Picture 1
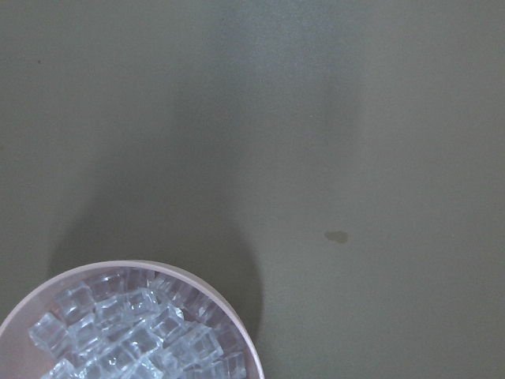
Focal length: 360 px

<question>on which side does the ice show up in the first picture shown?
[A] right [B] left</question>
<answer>B</answer>
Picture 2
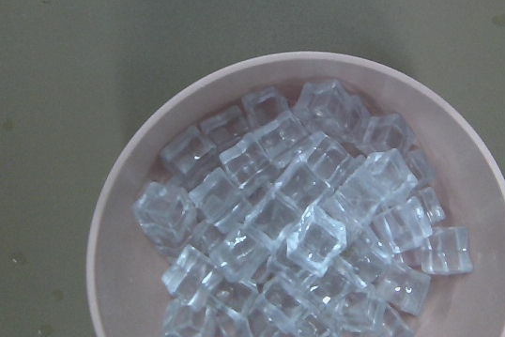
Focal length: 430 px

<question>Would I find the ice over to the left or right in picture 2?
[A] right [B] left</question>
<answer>A</answer>
